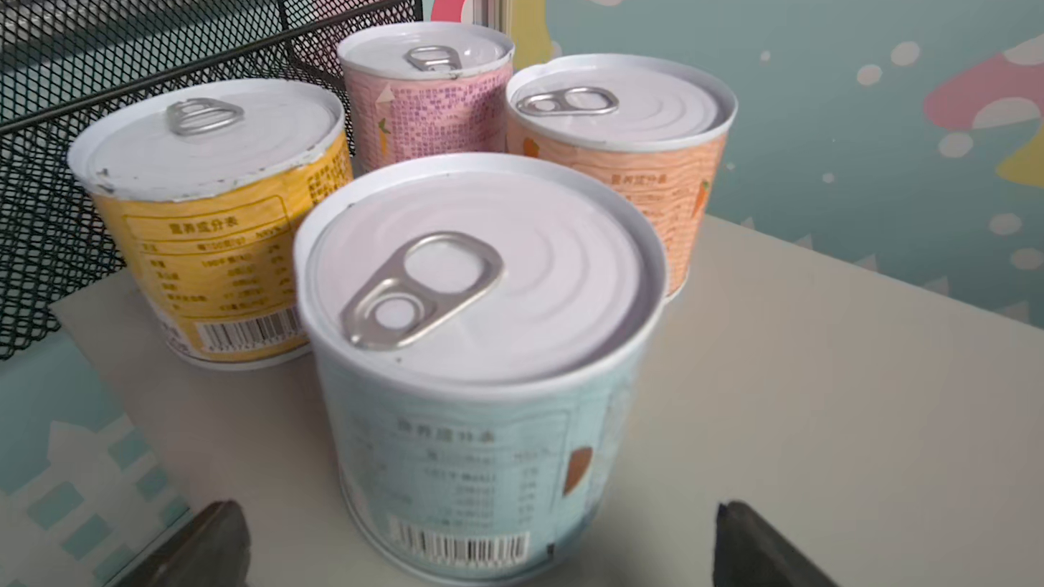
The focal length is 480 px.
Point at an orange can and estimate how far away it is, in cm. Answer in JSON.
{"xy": [630, 119], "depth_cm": 15.2}
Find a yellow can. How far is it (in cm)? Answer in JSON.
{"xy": [204, 170], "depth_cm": 12.7}
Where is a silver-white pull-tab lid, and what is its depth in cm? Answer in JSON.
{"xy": [396, 310], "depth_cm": 8.5}
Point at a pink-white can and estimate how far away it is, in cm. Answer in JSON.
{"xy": [429, 74], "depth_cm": 17.7}
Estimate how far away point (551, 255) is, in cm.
9.8
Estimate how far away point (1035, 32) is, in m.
0.375
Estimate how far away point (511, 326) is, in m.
0.082
